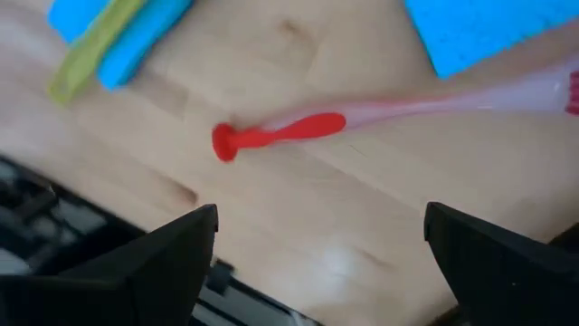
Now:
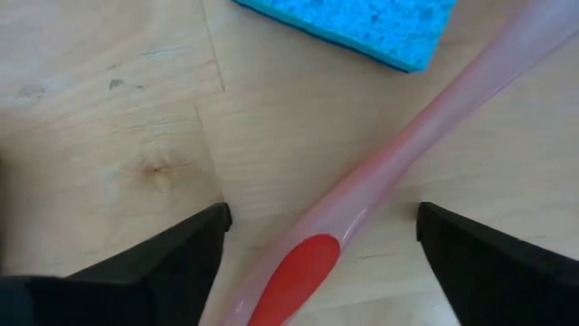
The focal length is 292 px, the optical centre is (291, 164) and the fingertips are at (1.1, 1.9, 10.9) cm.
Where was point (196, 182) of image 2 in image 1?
[306, 47]
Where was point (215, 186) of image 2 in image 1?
[314, 56]
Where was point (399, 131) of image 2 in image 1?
[416, 97]
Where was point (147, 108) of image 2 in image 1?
out of view
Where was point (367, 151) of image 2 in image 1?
[393, 95]
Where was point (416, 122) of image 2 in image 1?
[425, 100]
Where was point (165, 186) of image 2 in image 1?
[289, 38]
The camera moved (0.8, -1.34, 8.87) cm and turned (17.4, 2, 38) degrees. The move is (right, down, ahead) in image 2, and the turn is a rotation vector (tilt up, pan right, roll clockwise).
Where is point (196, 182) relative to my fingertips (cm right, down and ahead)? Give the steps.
In image 1: (306, 47)
Lens distortion: small
Without the rotation = (306, 47) rotated by (-17.4, -2, -38) degrees = (253, 153)
Shift in x = 253 − 196 = 57 px
Pixels from centre = 253 − 291 = -38 px
Depth = (focal length × move right − pixels from centre × move ahead) / shift = (292 × 0.8 − (-38) × 8.87) / 57 = (233.6 − (-337.06)) / 57 = 570.66 / 57 = 10.0 cm
Right of the camera = (x − centre x) × depth / focal length = (196 − 291) × 10.0 / 292 = -3.3 cm
Down from the camera = (y − centre y) × depth / focal length = (182 − 164) × 10.0 / 292 = 0.6 cm
From the fingertips = (right, down, depth) − fingertips = (-3.3, 0.6, 10.0) − (1.1, 1.9, 10.9) = (-4.4, -1.3, -0.9) cm
Is that point where the fingertips would close? maybe
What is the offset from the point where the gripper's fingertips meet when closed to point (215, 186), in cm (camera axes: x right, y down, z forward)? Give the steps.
In image 1: (314, 56)
Lens distortion: small
Without the rotation = (314, 56) rotated by (-17.4, -2, -38) degrees = (264, 155)
Shift in x = 264 − 215 = 49 px
Pixels from centre = 264 − 291 = -27 px
Depth = (focal length × move right − pixels from centre × move ahead) / shift = (292 × 0.8 − (-27) × 8.87) / 49 = (233.6 − (-239.49)) / 49 = 473.09 / 49 = 9.7 cm
Right of the camera = (x − centre x) × depth / focal length = (215 − 291) × 9.7 / 292 = -2.5 cm
Down from the camera = (y − centre y) × depth / focal length = (186 − 164) × 9.7 / 292 = 0.7 cm
From the fingertips = (right, down, depth) − fingertips = (-2.5, 0.7, 9.7) − (1.1, 1.9, 10.9) = (-3.6, -1.2, -1.2) cm
Is that point where the fingertips would close? maybe
